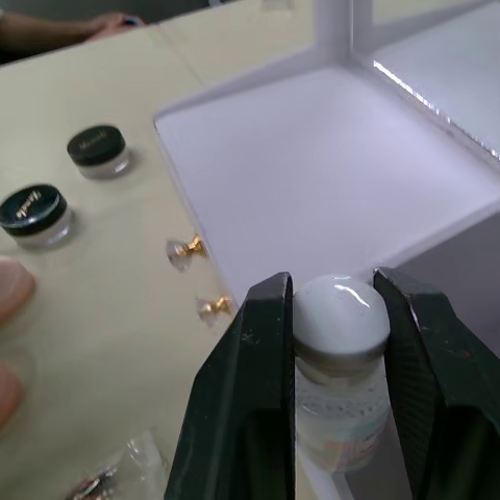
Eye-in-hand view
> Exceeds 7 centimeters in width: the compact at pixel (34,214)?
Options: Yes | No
No
